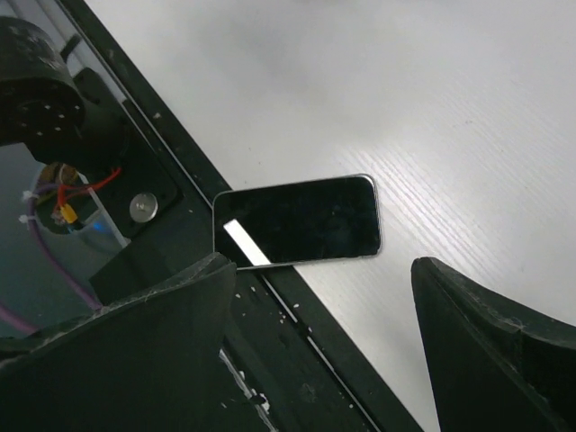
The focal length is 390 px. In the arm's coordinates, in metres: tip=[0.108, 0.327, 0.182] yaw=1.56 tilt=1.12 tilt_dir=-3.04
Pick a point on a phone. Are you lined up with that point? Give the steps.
Phone: at (308, 220)
Where the gripper would land, going straight down: (372, 285)
Gap right in the image ≈ -0.054 m
Gap up in the image ≈ 0.054 m
Image right, in the arm's axes = (cos(yaw), sin(yaw)) = (cos(1.56), sin(1.56)) = (0.011, 1.000)
Image up, in the arm's axes = (-sin(yaw), cos(yaw)) = (-1.000, 0.011)
Move = gap right * image right + gap up * image up = -0.054 * (0.011, 1.000) + 0.054 * (-1.000, 0.011) = (-0.055, -0.053) m
Goal = tip + move = (0.108, 0.327) + (-0.055, -0.053) = (0.053, 0.274) m
Distance to move = sqrt((-0.055)^2 + (-0.053)^2) = 0.076 m
Lined up (within 0.02 m)? 0.076 >= 0.02, so no
